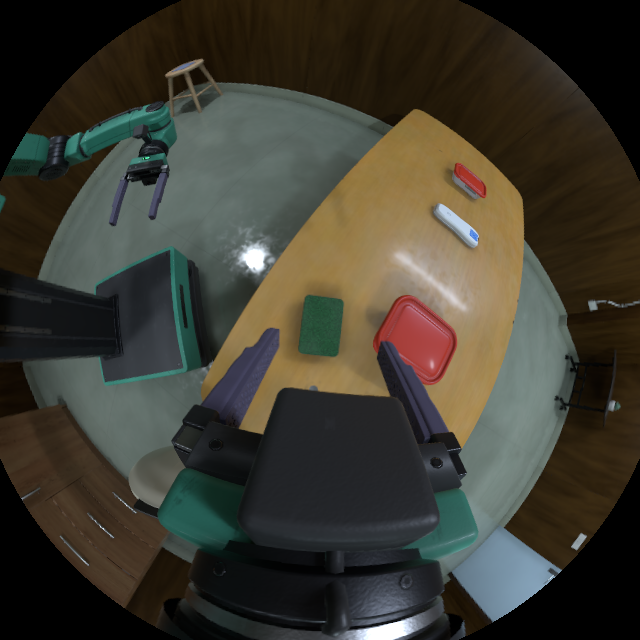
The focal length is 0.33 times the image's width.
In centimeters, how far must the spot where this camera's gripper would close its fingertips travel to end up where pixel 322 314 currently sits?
16.8

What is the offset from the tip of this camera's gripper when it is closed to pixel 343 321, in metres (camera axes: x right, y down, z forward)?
(0.034, -0.017, 0.201)

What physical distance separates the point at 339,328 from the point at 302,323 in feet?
0.195

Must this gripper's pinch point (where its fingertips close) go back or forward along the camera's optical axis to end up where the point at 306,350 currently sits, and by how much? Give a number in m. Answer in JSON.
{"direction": "forward", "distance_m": 0.159}

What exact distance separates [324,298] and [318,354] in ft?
0.294

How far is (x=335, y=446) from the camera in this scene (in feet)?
0.108

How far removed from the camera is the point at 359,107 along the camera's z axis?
0.796 meters

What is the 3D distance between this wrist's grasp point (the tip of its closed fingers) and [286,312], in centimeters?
20.6

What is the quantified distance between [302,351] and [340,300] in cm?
10.2

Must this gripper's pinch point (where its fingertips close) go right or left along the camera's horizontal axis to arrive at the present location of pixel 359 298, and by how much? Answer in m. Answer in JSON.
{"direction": "right", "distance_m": 0.064}

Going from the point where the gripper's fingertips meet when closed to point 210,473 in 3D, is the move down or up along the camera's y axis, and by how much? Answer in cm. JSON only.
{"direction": "down", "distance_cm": 2.1}

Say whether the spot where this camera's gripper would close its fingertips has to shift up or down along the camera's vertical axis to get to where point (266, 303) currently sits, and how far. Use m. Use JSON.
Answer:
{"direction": "up", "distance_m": 0.048}

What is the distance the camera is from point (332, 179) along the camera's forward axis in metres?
0.851

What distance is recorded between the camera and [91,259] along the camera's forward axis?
679 mm

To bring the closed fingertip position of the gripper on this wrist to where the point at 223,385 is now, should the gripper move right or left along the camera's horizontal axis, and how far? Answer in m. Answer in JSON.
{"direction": "left", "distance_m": 0.053}

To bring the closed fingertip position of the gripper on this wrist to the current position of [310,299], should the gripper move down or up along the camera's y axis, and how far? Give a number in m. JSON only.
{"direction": "up", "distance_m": 0.052}

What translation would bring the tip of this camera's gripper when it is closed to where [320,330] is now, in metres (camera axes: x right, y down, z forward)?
(-0.007, -0.003, 0.163)

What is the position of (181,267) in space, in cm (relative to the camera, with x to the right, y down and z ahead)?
(-45.0, -17.0, 56.5)

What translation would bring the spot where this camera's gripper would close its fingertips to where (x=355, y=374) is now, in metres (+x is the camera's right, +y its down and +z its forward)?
(0.056, 0.078, 0.196)

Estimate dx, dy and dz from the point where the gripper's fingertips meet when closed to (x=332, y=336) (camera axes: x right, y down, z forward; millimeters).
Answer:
(12, 7, 165)
